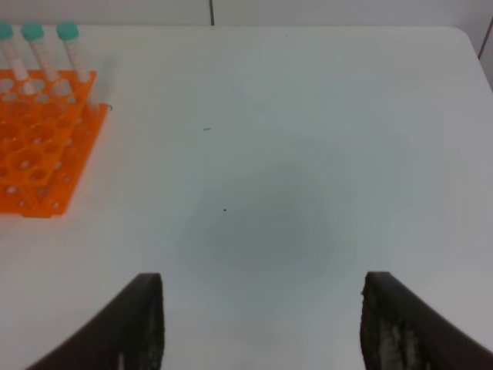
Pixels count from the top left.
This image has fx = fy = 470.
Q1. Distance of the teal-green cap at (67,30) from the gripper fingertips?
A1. about 440 mm

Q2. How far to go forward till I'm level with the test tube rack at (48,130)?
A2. about 351 mm

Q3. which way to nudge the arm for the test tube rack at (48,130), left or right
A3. left

